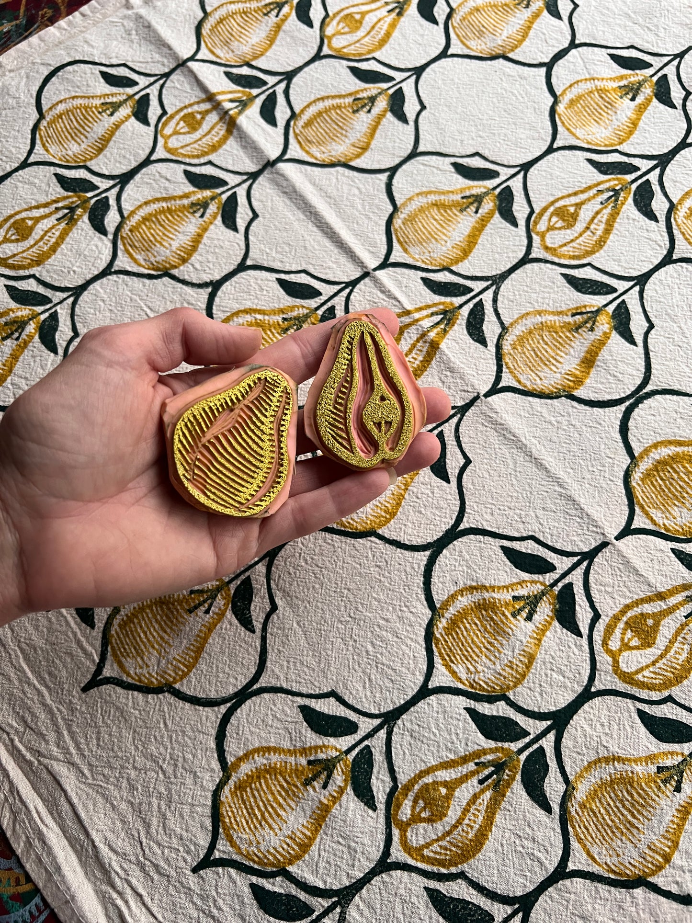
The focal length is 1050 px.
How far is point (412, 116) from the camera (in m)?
0.519
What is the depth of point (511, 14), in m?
0.544
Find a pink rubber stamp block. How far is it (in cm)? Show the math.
Location: (233, 441)
Edge pixels: (215, 511), (254, 366)
Size in pixels = √((254 − 215)² + (511 − 366)²) = 150 px
Real size ≈ 6.0 cm
Distance = focal length × real size ÷ size in pixels = 1050 × 6.0 ÷ 150 = 42.0 cm
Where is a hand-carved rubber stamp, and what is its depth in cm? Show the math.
Location: (364, 397)
Edge pixels: (360, 314), (367, 469)
Size in pixels = √((367 − 360)² + (469 − 314)²) = 155 px
Real size ≈ 6.3 cm
Distance = focal length × real size ÷ size in pixels = 1050 × 6.3 ÷ 155 = 42.7 cm
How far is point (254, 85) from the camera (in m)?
0.529
